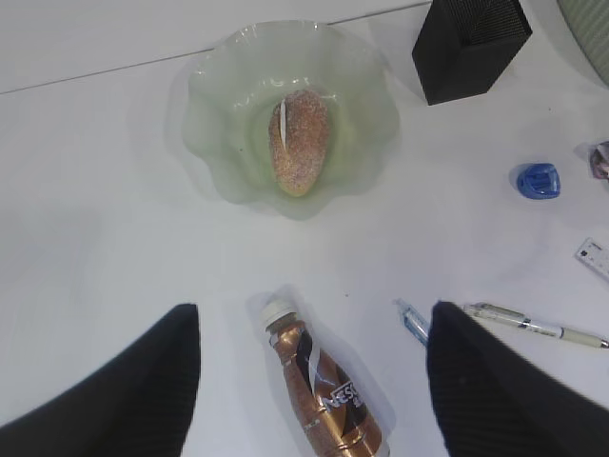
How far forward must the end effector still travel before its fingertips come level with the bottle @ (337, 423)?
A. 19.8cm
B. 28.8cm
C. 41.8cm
A. 19.8cm
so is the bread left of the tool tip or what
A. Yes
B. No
A. Yes
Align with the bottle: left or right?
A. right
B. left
A. right
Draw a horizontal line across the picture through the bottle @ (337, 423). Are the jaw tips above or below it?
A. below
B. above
B. above
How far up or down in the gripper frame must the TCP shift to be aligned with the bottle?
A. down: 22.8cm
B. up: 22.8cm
A. down: 22.8cm
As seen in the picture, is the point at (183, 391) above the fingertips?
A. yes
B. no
B. no
